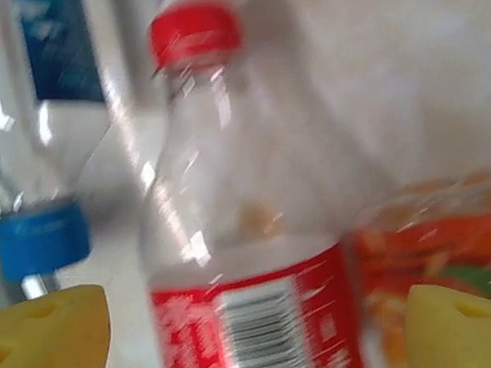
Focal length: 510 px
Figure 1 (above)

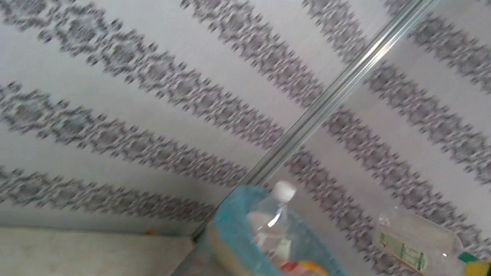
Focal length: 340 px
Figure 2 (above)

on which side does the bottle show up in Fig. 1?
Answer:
Left
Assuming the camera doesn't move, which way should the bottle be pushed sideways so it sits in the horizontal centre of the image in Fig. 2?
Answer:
Left
